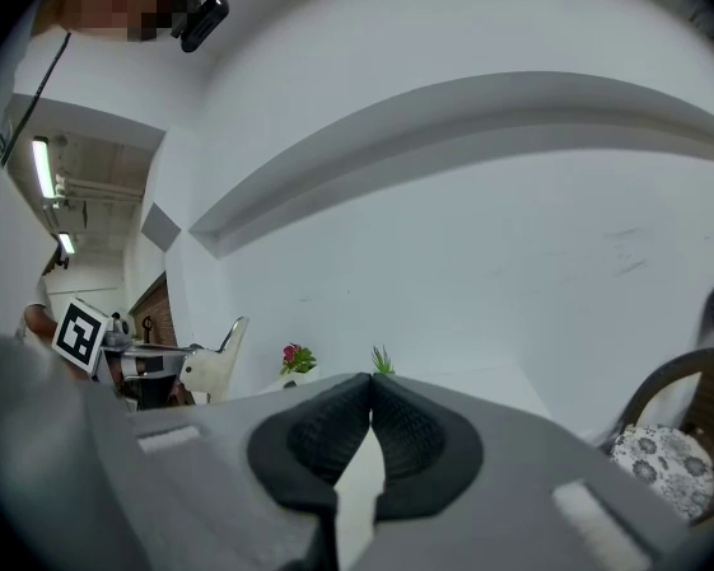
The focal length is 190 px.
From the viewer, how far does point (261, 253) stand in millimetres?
770

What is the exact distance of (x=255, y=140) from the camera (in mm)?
535

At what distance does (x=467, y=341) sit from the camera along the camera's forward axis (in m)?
0.470

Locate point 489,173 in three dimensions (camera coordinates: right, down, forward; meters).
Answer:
(0.353, -0.302, 0.401)

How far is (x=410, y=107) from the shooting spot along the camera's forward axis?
0.369 metres

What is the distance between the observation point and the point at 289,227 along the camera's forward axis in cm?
69.2

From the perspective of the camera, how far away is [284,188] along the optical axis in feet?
2.256

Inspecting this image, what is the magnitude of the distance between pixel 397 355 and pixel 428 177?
0.531 m

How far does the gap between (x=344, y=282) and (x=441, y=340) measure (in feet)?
1.110

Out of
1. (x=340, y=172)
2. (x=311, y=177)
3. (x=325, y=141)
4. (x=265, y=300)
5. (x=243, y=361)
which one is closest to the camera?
(x=325, y=141)

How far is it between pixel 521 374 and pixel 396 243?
49.1 cm

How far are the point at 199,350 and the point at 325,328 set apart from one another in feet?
1.494

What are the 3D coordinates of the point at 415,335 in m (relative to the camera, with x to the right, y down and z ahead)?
(0.167, 0.144, 0.529)

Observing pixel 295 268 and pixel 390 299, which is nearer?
pixel 390 299

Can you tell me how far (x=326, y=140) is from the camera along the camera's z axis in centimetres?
47.0

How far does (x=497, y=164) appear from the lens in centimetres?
38.8

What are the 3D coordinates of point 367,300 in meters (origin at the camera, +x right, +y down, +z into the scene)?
(0.031, 0.047, 0.584)

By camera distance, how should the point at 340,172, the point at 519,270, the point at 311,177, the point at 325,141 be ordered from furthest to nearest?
the point at 311,177, the point at 340,172, the point at 325,141, the point at 519,270

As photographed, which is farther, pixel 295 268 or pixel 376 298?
pixel 295 268

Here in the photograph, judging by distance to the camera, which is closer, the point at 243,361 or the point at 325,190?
the point at 325,190

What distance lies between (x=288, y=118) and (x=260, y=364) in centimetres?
100.0

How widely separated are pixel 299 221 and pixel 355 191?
237 millimetres

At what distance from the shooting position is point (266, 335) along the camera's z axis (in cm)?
79.9
